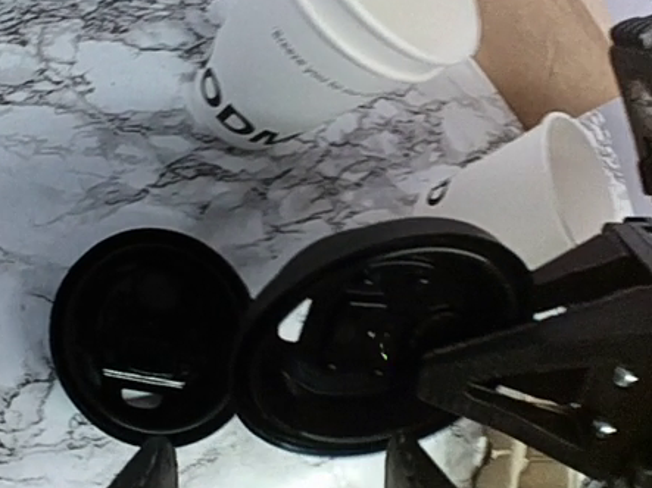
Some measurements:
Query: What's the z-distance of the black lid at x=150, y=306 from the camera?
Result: Approximately 0.206 m
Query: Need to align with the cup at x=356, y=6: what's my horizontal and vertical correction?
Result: 0.024 m right and 0.081 m up
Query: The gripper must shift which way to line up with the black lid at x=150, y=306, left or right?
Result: Left
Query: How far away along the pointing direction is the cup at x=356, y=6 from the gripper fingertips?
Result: Approximately 0.095 m
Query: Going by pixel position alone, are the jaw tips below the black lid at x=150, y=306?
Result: Yes
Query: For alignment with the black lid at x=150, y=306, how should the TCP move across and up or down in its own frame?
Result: 0.055 m left and 0.040 m down
